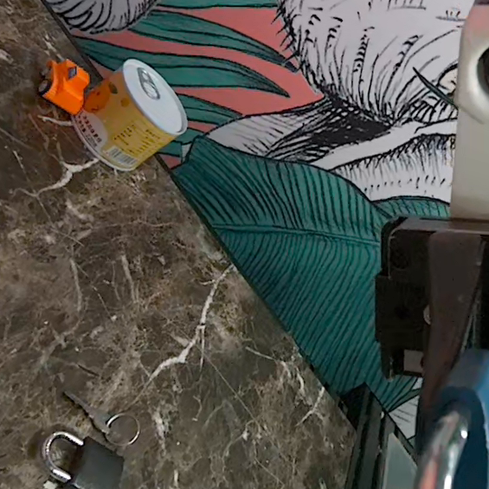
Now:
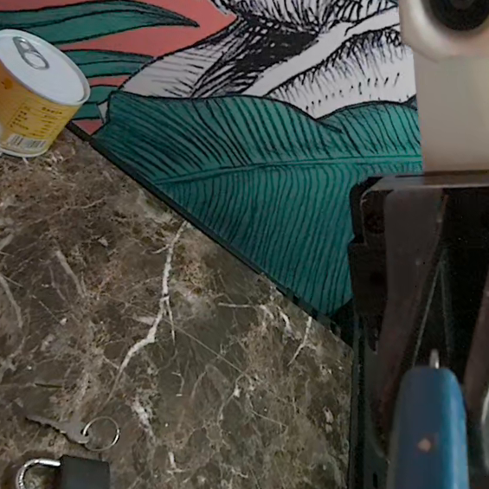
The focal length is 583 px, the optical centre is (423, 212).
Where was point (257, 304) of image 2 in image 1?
[279, 359]
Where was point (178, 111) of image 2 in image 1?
[250, 166]
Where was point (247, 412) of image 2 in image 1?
[250, 457]
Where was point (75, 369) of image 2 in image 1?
[113, 364]
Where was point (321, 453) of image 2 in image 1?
out of view
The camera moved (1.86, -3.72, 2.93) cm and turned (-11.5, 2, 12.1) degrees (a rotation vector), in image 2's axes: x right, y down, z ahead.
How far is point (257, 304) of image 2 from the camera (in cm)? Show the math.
Match in image 1: (279, 359)
Lens distortion: small, but non-square pixels can throw off triangulation
Estimated depth ~ 60.7 cm
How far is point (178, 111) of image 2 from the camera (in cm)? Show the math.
Match in image 1: (250, 166)
Lens distortion: small, but non-square pixels can throw off triangulation
Estimated depth ~ 64.1 cm
